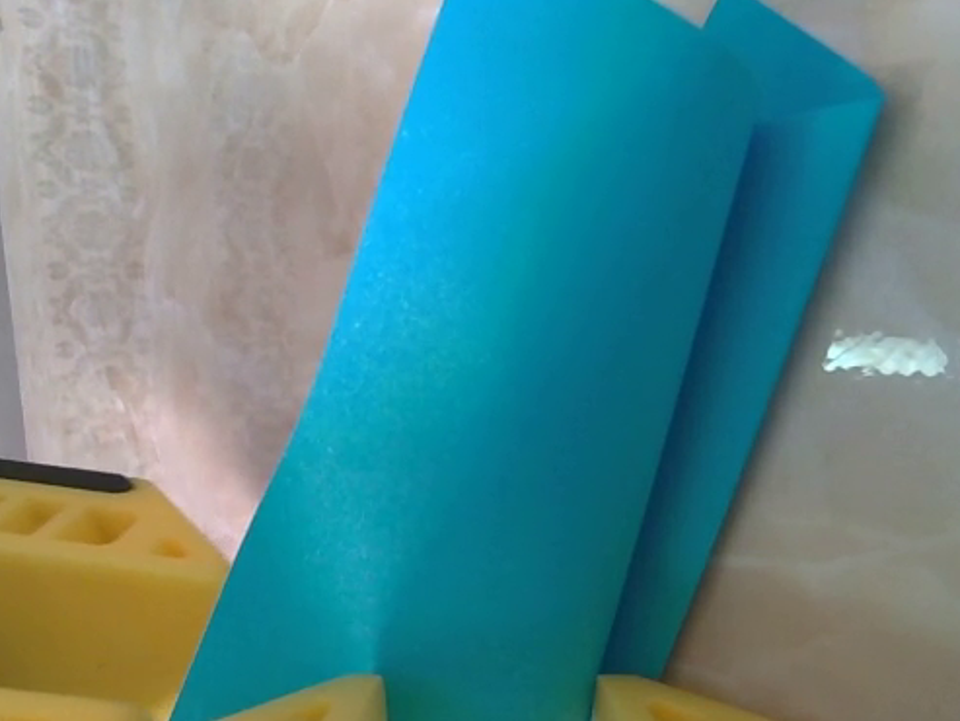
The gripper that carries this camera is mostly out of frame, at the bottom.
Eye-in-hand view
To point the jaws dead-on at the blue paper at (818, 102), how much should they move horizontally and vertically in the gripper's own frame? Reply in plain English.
3 centimetres to the right and 7 centimetres up, then it's aligned.
